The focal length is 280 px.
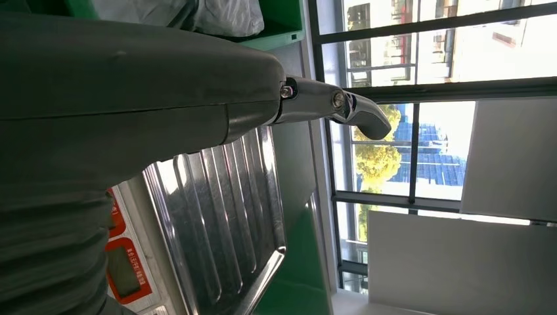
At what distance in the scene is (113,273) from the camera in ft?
0.766

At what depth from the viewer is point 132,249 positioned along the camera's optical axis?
0.775 feet

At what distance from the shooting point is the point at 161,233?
0.815ft

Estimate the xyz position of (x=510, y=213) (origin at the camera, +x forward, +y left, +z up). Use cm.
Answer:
(259.1, -213.5, -50.3)

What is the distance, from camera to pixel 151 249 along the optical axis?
246mm

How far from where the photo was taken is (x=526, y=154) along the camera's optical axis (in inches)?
93.85

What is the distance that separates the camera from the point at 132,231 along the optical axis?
0.765 feet

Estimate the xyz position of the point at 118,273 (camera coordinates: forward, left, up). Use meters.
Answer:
(0.236, 0.136, -0.096)

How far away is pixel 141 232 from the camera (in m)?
0.239

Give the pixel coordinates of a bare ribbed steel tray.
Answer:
[217,217]

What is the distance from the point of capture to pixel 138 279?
0.246m
